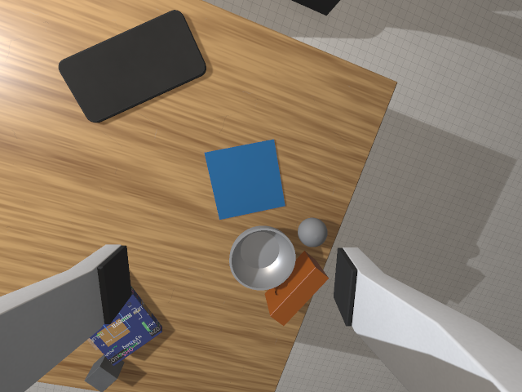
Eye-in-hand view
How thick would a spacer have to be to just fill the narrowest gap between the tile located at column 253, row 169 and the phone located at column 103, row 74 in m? Approximately 0.083 m.
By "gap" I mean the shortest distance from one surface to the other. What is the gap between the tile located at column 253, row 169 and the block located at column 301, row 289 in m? Approximately 0.074 m.
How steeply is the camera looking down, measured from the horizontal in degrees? Approximately 75 deg.
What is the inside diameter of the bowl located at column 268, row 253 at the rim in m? Approximately 0.080 m.
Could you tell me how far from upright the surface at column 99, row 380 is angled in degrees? Approximately 90 deg.
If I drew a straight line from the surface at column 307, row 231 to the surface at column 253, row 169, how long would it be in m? Approximately 0.108 m.
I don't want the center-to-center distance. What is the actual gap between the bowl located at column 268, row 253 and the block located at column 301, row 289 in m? Approximately 0.010 m.
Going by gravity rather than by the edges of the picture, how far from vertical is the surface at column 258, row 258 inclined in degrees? Approximately 90 deg.
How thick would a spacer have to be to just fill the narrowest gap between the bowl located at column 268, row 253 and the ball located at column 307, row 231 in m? Approximately 0.014 m.
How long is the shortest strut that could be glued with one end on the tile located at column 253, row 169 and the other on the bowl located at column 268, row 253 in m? Approximately 0.021 m.
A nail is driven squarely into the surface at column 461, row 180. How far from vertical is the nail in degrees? Approximately 0 deg.
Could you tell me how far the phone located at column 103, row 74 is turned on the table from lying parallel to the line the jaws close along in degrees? Approximately 25 deg.
